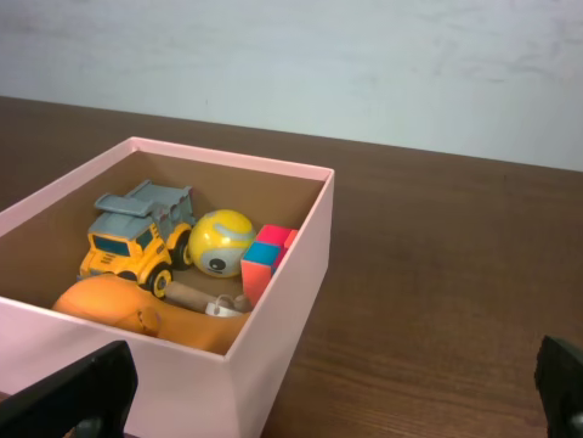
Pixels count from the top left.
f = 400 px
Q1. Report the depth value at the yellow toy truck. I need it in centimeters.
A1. 29.7

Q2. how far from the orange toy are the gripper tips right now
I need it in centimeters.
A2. 19.2

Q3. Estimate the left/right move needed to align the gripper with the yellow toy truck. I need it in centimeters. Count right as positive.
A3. -14.0

